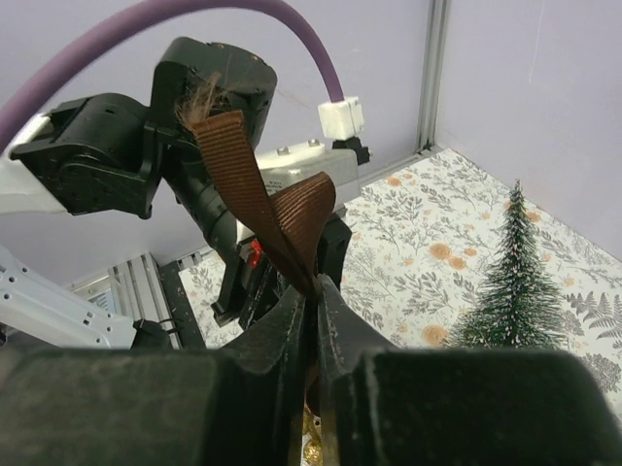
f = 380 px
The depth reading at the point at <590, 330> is 59.2 cm.
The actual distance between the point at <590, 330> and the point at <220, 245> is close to 61.7 cm.
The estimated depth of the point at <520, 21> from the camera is 63.9 cm.
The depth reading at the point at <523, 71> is 67.5 cm.
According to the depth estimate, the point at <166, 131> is 24.0 cm from the camera.
